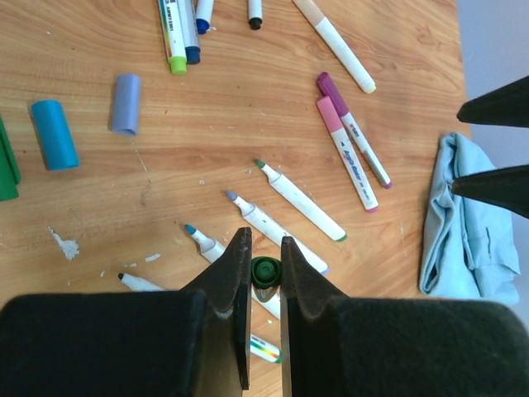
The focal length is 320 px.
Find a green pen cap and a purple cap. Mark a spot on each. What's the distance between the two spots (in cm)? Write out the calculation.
Green pen cap: pixel (265, 266), depth ≈ 12.4 cm
Purple cap: pixel (127, 97), depth ≈ 16.6 cm
Difference in the image plane ≈ 10.7 cm
Depth difference = 16.6 - 12.4 = 4.2 cm
Total distance = √(difference in the image plane² + depth difference²) = √(10.7² + 4.2²) = 11.5 cm
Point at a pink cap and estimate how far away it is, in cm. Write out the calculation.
Position in the image: (326, 107)
Edges: (321, 98), (336, 130)
Apparent size = √((336 - 321)² + (130 - 98)²) = 35 px
Actual size ≈ 3.1 cm
Depth = focal length · actual size / apparent size = 320 · 3.1 / 35 = 28.3 cm
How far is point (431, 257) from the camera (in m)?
0.386
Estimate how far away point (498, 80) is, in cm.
57.0
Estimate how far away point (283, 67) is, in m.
0.258
